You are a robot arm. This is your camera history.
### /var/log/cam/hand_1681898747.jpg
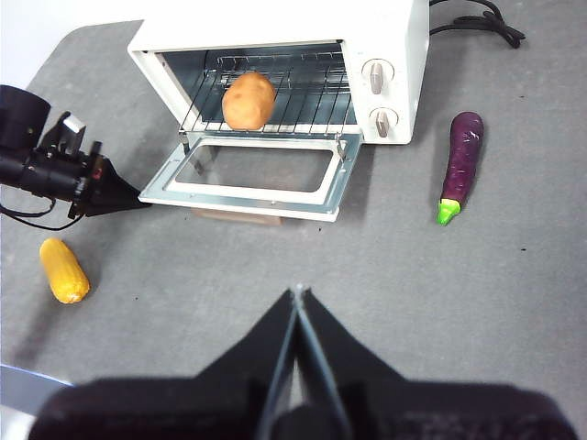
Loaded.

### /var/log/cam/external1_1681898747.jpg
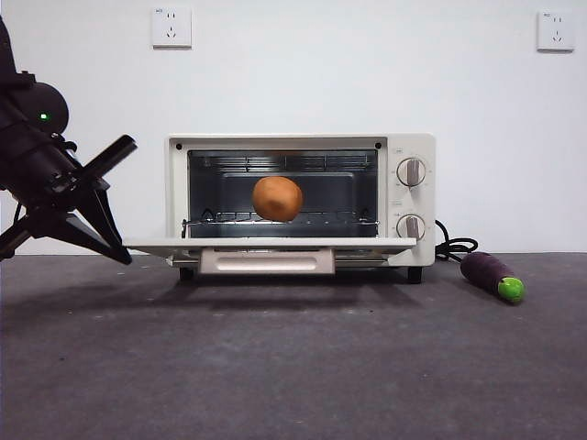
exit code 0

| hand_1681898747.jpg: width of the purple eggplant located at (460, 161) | 4 cm |
